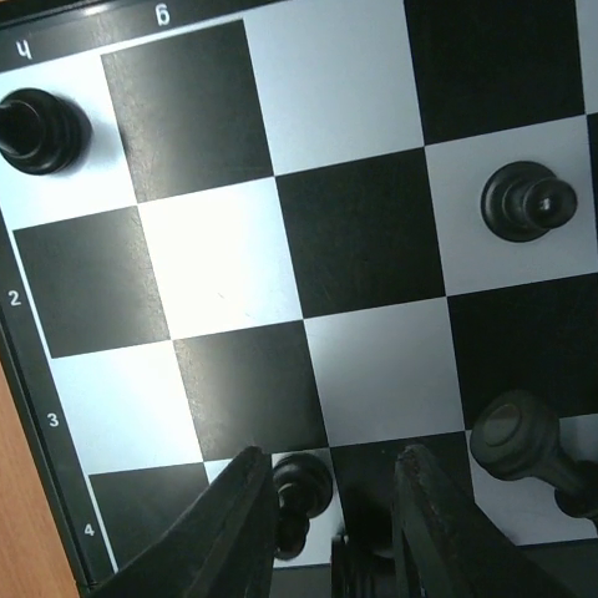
Determine the lateral and vertical displacement of the end effector required to align it with the tall black chessman seen at (x=41, y=133) in the end effector's frame. -> left 5.9 centimeters, up 5.9 centimeters
Give the along-axis distance from the fingertip plane to the board seen at (x=265, y=264). -> approx. 2.8 centimeters
pointing line of jaws within 4 centimeters of the pawn seen at (x=528, y=202)
(Y/N) -> N
The board seen at (x=265, y=264) sits on which side of the fingers, left or right? -> left
Operator here: in the gripper camera, should I jog up or down to aim at the board seen at (x=265, y=264)? -> up
How much farther forward along the gripper's axis is the tall black chessman seen at (x=41, y=133) than the fingertips? -> approx. 3.0 centimeters
